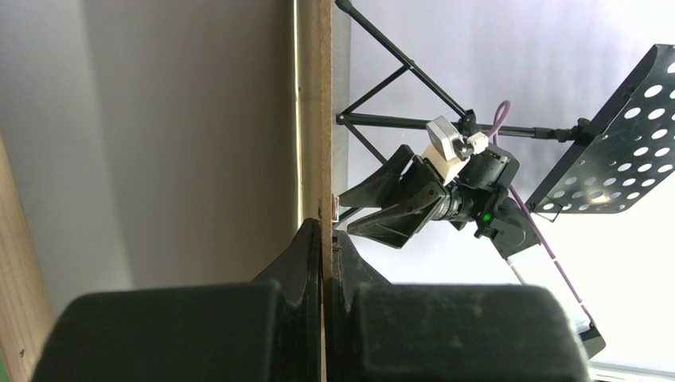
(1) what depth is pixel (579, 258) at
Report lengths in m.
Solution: It's 0.867 meters away.
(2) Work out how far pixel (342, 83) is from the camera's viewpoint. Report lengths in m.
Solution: The camera is 0.705 meters from pixel (342, 83).
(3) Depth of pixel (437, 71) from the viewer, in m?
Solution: The depth is 0.791 meters.
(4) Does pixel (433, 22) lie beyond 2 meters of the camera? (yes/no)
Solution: no
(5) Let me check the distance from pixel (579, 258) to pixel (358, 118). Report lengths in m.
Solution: 0.687 meters
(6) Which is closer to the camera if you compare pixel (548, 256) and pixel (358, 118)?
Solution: Pixel (548, 256).
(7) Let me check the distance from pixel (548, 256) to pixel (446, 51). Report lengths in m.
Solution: Around 0.505 meters.
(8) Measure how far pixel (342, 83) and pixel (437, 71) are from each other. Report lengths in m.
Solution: It's about 0.243 meters.
